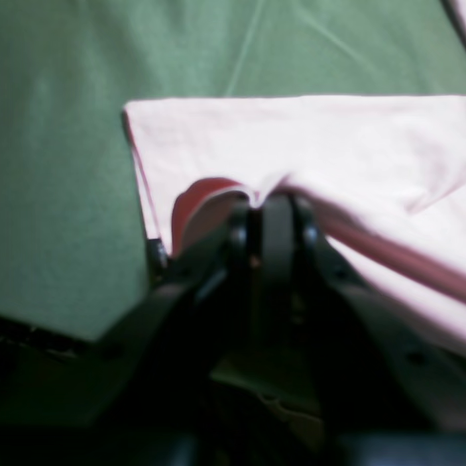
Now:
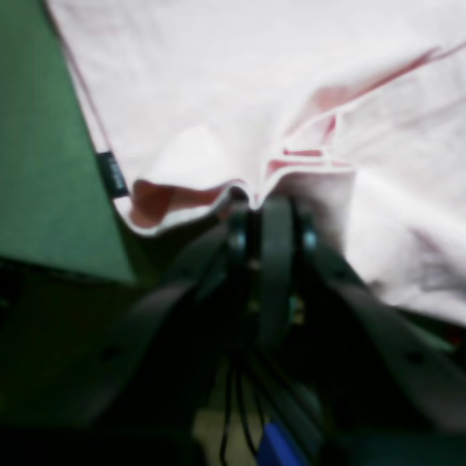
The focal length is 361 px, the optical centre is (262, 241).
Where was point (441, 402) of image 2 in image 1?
on the gripper
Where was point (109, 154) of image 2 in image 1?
[158, 240]
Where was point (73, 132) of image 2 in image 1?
[131, 221]
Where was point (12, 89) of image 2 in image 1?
[87, 184]
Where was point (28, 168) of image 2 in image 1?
[87, 249]
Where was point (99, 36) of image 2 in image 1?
[164, 148]
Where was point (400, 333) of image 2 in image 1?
on the gripper
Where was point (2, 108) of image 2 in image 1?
[76, 199]
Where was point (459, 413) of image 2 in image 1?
on the gripper
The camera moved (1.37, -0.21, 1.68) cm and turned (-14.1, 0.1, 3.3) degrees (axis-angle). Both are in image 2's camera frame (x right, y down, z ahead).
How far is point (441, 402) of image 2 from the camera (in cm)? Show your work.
Same point in image 1: it moves with the camera, so can't triangulate
Estimated depth ≈ 5.5 cm
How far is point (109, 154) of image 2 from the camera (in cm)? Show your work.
Same point in image 1: (158, 240)
Lens distortion: small
Corrected for the turn = (158, 240) rotated by (14.1, -0.1, -3.3) degrees = (152, 156)
Shift in x = 152 - 109 = 43 px
Pixels from centre = 152 - 262 = -110 px
Depth = (focal length · move right - pixels from centre · move ahead) / shift = (361 · 1.37 - (-110) · 1.68) / 43 = (494.57 - (-184.8)) / 43 = 679.37 / 43 = 15.8 cm
